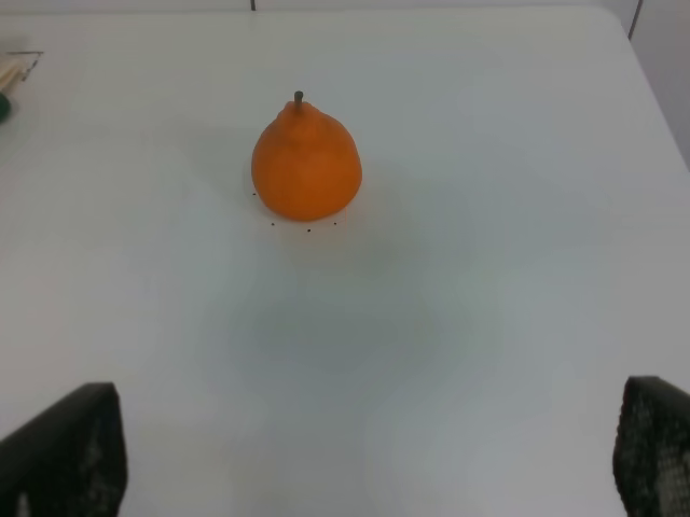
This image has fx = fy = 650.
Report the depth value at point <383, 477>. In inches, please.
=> 14.2
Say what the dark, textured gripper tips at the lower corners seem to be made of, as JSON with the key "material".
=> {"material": "rubber"}
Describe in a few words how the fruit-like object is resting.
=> Upright, stem at the top
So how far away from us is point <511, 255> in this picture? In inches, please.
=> 18.5
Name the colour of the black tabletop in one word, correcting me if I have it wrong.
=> White
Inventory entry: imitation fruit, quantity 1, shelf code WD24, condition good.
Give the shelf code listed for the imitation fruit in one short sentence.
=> The shelf code is WD24.
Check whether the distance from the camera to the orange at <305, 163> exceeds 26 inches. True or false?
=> False.
